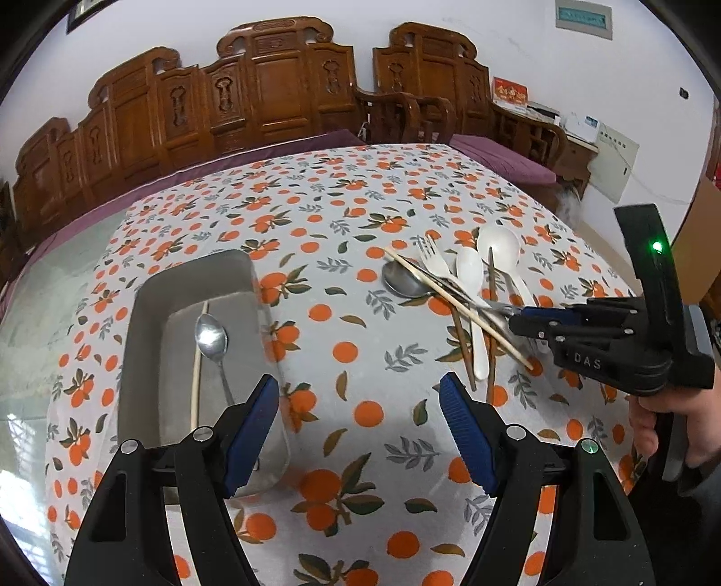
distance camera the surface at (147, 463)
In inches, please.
roughly 2.2 inches

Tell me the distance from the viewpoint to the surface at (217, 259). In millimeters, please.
roughly 235 millimeters

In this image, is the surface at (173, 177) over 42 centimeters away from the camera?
yep

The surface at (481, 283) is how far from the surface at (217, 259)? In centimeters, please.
roughly 26.7 centimeters

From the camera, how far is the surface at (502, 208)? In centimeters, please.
roughly 41.4 centimeters

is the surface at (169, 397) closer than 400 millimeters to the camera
yep

